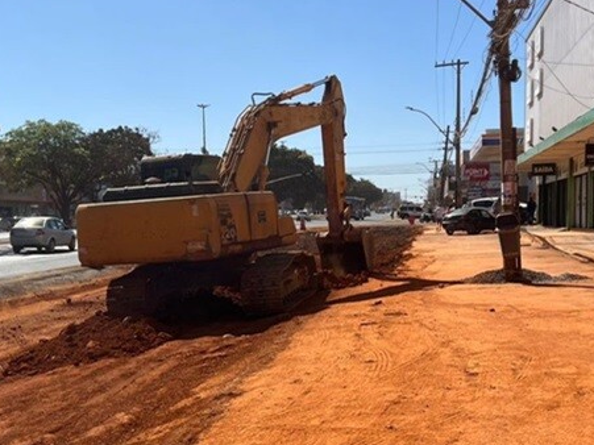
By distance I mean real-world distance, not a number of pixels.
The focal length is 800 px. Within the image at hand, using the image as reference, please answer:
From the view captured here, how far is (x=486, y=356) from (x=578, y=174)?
3510 centimetres

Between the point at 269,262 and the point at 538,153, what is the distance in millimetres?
28042

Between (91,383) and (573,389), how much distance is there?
4501 mm

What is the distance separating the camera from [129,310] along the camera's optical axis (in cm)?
1190

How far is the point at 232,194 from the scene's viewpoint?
37.7 ft

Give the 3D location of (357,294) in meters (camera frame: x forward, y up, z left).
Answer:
(13.44, -1.21, -1.01)

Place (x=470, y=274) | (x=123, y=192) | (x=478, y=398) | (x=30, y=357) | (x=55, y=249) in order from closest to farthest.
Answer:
(x=478, y=398)
(x=30, y=357)
(x=123, y=192)
(x=470, y=274)
(x=55, y=249)

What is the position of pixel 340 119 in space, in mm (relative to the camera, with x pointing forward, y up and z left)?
(15623, 1958, -818)

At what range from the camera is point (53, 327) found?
12695 millimetres

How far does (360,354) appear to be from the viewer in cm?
811

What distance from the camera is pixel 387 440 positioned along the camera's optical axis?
17.6 ft

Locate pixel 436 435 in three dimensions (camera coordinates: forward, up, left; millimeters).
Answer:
(5399, -1444, -944)

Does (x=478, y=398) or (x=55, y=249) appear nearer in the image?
(x=478, y=398)

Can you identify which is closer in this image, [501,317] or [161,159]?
[501,317]

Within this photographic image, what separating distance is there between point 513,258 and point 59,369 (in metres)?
8.37

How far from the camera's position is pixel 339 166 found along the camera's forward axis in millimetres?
15586

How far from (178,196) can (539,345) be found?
5636 mm

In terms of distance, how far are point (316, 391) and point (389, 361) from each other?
1.22 m

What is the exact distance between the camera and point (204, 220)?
10675 mm

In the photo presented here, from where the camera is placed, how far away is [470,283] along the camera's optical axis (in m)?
14.3

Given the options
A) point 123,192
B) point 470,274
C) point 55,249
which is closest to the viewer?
point 123,192

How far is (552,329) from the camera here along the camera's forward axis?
8.96 meters

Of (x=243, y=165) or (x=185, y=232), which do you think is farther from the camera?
(x=243, y=165)
